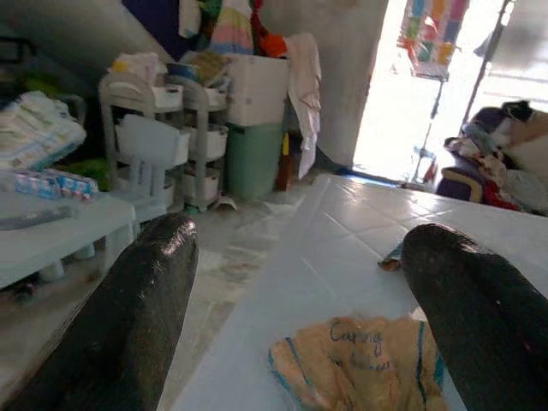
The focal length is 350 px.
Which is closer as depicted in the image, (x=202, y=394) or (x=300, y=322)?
(x=202, y=394)

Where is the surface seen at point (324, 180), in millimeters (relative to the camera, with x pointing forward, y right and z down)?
(767, 101, -57)

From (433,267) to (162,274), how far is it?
0.212 feet

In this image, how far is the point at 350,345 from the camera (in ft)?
0.847

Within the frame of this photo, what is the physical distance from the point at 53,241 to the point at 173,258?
96.1 cm

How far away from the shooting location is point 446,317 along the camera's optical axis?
0.265 ft

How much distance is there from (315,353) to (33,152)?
1418 mm

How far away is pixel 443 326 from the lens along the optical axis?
0.271 ft

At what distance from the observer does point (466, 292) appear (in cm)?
7.5

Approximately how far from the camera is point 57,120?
4.412ft

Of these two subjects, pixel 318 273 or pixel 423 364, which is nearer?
pixel 423 364

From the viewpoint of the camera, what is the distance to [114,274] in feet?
0.236

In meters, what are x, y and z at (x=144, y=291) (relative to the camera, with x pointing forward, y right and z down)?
(0.066, -0.025, 0.016)

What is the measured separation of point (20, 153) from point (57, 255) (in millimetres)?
622

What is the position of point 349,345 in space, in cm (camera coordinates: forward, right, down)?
(25.8, 5.3, 10.3)

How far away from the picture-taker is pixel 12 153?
1.247 m

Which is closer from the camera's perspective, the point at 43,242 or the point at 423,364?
the point at 423,364

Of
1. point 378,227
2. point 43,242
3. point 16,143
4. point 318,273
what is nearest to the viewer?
point 318,273

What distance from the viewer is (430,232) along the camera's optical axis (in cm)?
9.2

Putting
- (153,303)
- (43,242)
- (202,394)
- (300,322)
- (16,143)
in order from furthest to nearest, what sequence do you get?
1. (16,143)
2. (43,242)
3. (300,322)
4. (202,394)
5. (153,303)

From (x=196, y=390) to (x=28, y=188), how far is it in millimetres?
1071

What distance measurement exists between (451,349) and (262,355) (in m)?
0.222

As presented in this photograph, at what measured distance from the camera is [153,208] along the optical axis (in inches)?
58.37
